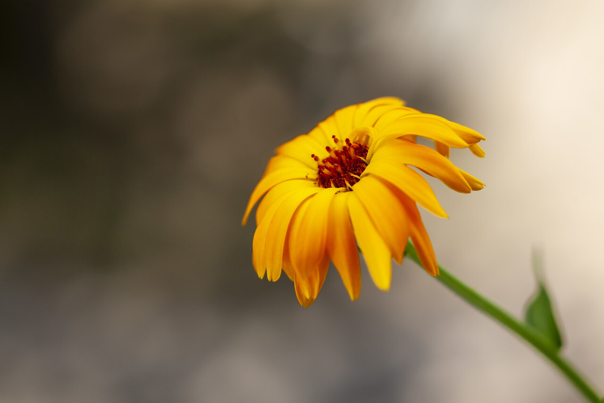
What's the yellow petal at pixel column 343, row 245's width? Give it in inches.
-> 0.2in
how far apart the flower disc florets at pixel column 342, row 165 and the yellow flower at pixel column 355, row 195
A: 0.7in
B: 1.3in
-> A
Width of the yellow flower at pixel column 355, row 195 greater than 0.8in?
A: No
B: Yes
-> B
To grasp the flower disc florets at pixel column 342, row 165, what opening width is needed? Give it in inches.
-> 0.4in
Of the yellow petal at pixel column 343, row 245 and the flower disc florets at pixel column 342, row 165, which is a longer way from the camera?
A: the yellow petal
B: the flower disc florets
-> B
